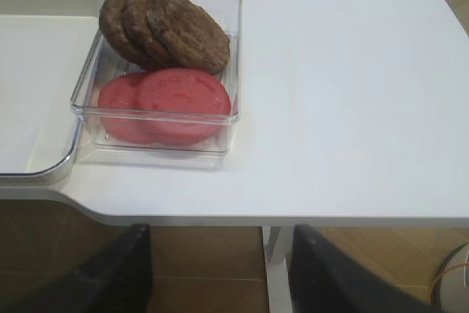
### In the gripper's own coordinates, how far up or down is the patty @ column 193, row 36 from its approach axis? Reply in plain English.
It's 56 mm up in the gripper's frame.

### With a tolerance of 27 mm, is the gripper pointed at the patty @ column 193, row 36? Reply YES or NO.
NO

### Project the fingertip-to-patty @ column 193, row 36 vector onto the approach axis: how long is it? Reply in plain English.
The patty @ column 193, row 36: 291 mm.

